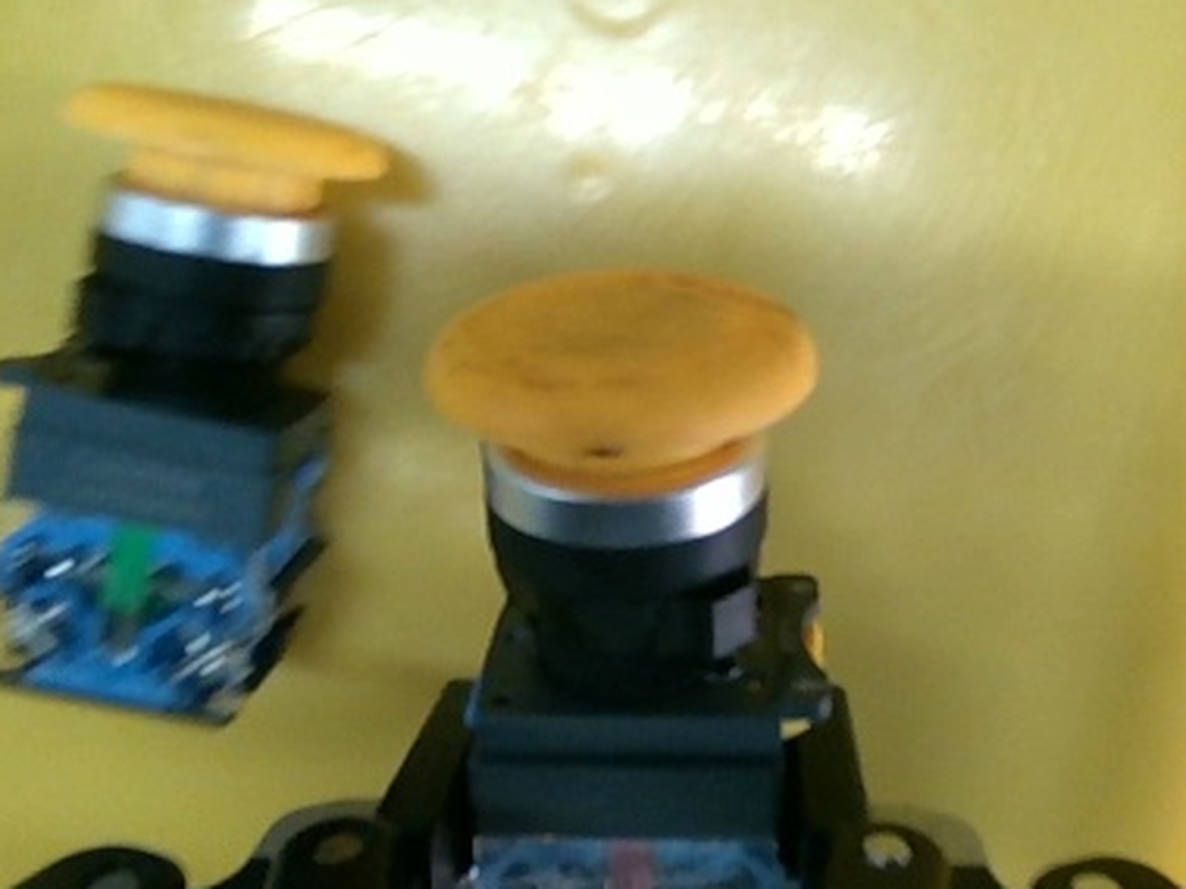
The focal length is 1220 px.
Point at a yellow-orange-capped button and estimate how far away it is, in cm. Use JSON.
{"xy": [226, 154], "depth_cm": 15.3}
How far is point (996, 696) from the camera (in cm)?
19.2
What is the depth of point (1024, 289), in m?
0.185
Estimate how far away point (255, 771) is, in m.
0.186
